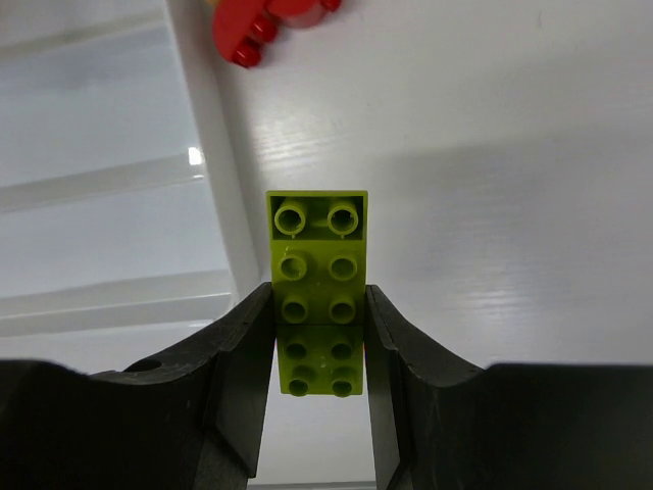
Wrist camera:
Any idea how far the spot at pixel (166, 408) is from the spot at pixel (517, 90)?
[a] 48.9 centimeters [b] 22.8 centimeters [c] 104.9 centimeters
[b]

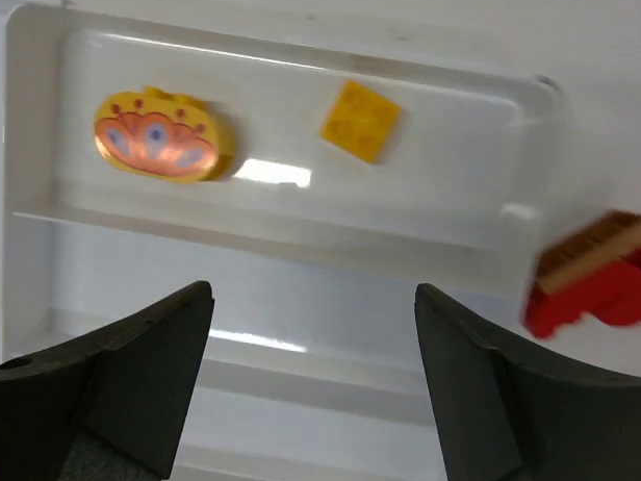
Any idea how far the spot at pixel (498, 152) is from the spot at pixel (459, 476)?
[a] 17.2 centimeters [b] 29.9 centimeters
[a]

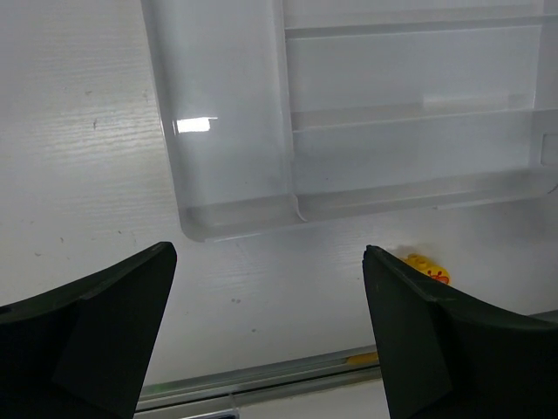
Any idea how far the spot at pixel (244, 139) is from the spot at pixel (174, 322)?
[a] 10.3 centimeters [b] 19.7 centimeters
[b]

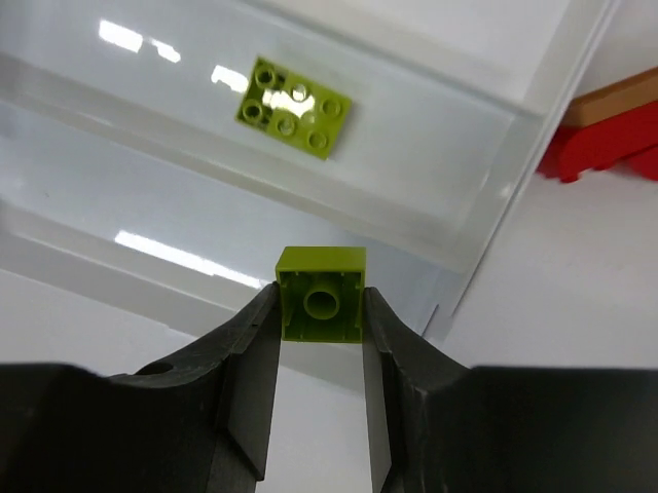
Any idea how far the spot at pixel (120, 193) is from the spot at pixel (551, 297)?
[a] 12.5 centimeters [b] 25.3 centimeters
[b]

